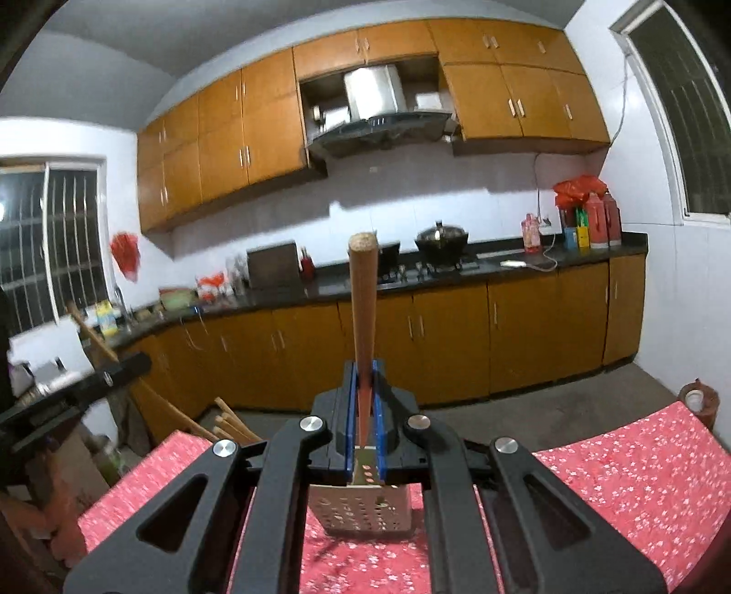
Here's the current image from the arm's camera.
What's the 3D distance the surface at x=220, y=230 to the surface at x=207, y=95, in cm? 114.1
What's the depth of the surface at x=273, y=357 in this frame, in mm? 1581
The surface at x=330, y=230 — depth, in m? 1.941
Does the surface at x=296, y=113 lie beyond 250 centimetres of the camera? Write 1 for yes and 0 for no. 0
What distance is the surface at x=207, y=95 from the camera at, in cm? 145.8
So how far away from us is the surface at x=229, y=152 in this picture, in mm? 1545
